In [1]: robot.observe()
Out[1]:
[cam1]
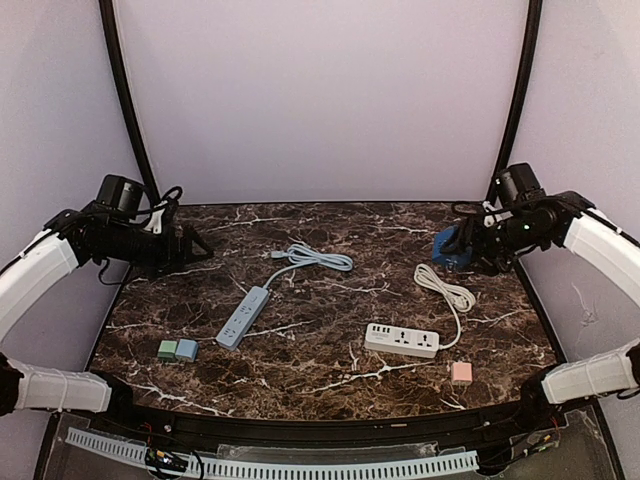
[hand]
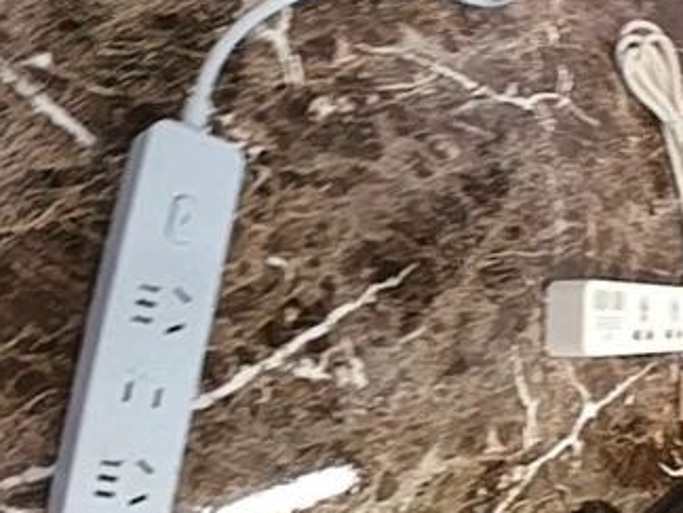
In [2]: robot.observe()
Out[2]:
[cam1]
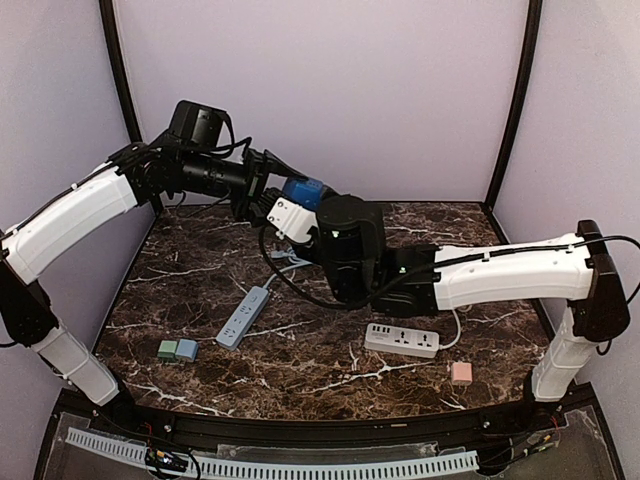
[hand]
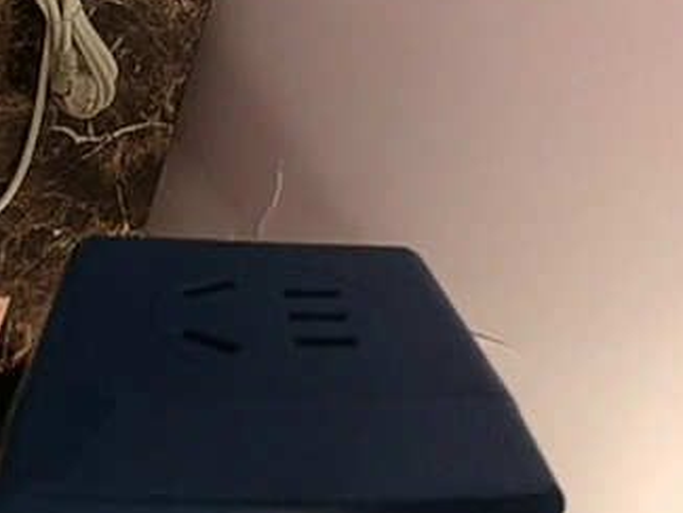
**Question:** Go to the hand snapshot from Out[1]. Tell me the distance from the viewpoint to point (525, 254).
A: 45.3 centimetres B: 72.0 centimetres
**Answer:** A

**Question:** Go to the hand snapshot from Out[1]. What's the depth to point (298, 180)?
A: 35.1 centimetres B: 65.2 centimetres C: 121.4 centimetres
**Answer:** A

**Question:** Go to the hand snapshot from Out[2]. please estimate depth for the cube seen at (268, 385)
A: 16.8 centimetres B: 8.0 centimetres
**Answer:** B

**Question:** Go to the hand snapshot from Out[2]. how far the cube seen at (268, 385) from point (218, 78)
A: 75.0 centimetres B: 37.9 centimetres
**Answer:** A

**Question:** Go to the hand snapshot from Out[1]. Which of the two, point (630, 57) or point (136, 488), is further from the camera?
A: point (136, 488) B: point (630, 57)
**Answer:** B

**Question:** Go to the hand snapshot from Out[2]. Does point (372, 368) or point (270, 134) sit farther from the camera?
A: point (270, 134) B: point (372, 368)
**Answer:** A

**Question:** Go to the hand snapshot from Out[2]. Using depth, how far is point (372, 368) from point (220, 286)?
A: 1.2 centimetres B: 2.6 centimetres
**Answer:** B

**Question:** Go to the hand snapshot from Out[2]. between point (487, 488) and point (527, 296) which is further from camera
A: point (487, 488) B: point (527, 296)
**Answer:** B

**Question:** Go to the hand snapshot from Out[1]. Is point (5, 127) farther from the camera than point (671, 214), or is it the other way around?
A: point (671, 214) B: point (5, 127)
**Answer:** A

